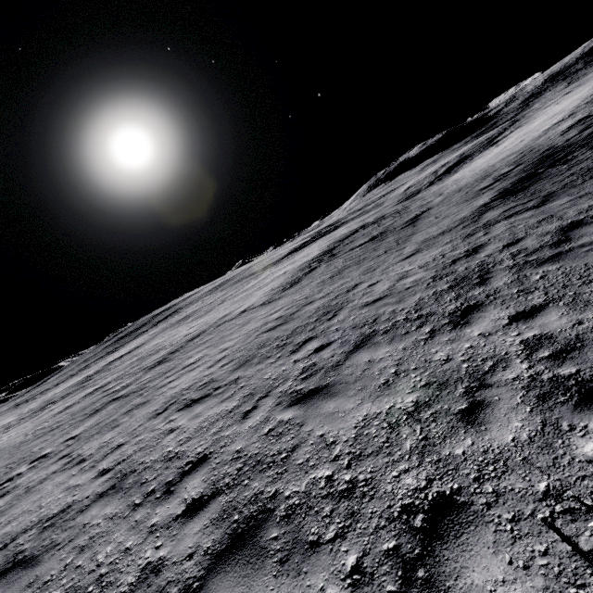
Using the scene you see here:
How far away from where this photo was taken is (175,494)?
4758 mm

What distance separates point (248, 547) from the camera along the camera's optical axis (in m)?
3.29

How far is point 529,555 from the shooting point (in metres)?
2.16

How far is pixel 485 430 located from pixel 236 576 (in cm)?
303

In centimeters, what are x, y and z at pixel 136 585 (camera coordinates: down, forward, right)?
(343, 353, -190)

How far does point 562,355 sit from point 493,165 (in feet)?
68.0

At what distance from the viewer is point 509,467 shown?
277 cm

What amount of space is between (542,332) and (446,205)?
1514 centimetres

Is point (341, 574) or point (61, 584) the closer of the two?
point (341, 574)

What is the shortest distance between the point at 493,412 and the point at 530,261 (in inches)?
185

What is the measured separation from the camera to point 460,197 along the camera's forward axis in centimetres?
1681

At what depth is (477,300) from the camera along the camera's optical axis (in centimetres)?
596

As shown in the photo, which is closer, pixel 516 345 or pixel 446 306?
pixel 516 345

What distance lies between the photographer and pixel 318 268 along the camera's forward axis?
19.4 m

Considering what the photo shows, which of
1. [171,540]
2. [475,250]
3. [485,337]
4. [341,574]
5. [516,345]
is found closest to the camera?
[341,574]

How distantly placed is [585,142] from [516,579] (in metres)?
18.3

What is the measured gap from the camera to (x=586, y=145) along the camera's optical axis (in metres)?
12.9

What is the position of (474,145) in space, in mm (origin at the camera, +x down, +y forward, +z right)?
(-19575, 38312, 23047)

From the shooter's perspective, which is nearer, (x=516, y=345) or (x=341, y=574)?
(x=341, y=574)

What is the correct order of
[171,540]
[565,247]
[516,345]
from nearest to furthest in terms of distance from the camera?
[171,540] < [516,345] < [565,247]

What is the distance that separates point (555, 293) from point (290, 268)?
22132 millimetres

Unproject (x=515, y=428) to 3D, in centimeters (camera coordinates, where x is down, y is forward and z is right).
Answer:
(138, 309, 229)

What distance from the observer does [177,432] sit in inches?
272
